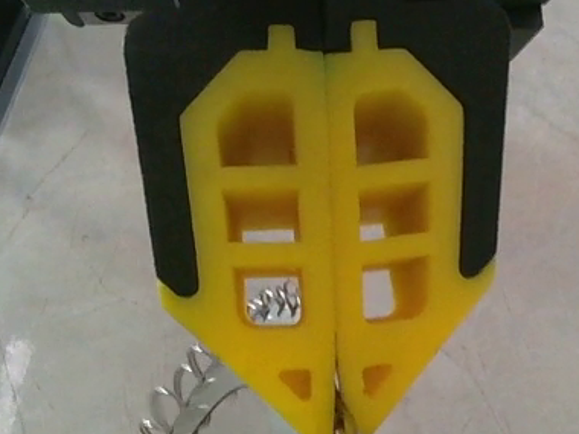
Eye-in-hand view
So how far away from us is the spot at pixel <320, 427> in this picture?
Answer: 9.4 cm
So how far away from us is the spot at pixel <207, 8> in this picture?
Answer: 8.3 cm
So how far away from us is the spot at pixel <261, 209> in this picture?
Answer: 9.2 cm
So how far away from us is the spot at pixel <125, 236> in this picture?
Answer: 29.5 cm
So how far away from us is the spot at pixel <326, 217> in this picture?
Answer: 8.7 cm
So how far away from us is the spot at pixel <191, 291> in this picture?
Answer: 8.9 cm
